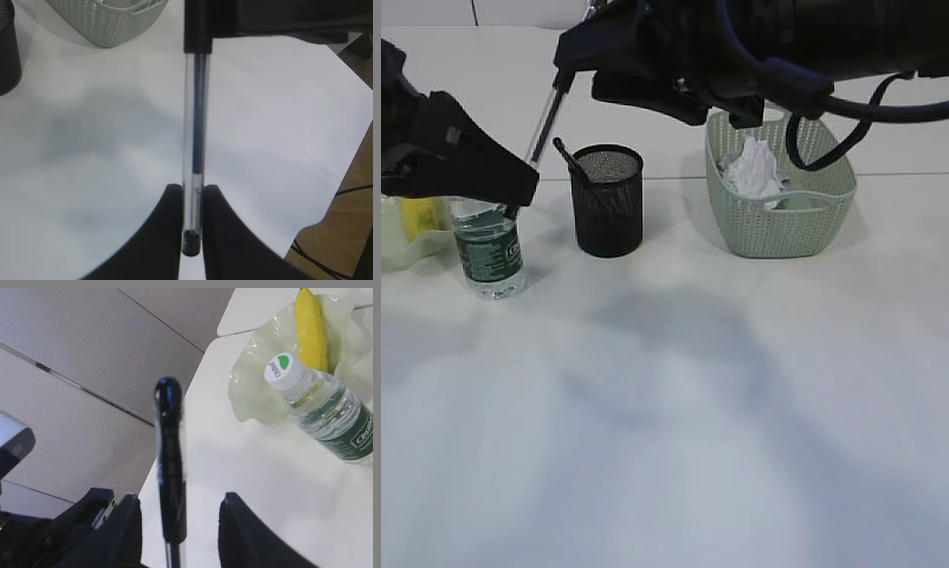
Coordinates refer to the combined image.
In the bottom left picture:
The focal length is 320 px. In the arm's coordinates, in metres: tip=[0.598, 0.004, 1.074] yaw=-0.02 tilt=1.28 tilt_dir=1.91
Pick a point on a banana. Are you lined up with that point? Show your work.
Banana: pixel (312, 328)
Going straight down, the gripper lands at: (177, 502)
Error right in the picture ~ 0.009 m
Error up in the picture ~ 0.363 m
Picture right, in the arm's axes = (cos(yaw), sin(yaw)) = (cos(-0.02), sin(-0.02)) = (1.000, -0.020)
Picture up, in the arm's axes = (-sin(yaw), cos(yaw)) = (0.020, 1.000)
Move = error right * picture right + error up * picture up = 0.009 * (1.000, -0.020) + 0.363 * (0.020, 1.000) = (0.016, 0.363) m
New position = tip + move = (0.598, 0.004) + (0.016, 0.363) = (0.614, 0.367) m
Distance to move = sqrt(0.016**2 + 0.363**2) = 0.363 m
Lined up (within 0.02 m)? 0.363 >= 0.02, so no
